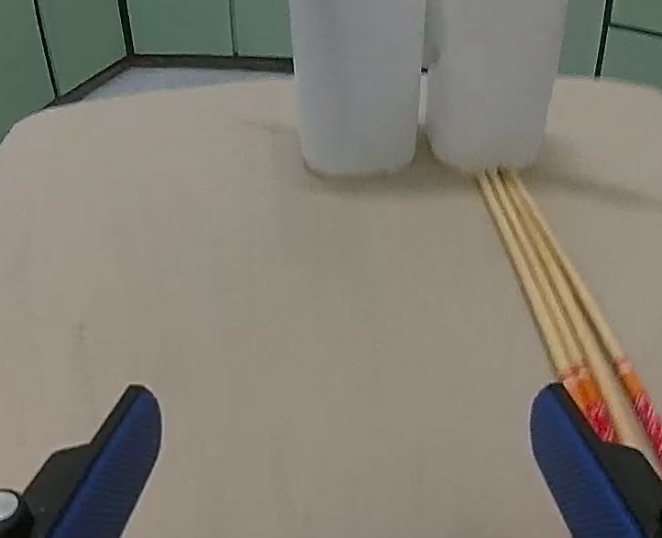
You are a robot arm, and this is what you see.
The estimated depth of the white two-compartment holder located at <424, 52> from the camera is 27.6 centimetres.
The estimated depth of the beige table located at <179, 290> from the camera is 24.8 centimetres.
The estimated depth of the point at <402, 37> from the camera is 26.3 centimetres.
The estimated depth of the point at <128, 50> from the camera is 198.4 centimetres.
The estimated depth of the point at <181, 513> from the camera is 16.5 centimetres.
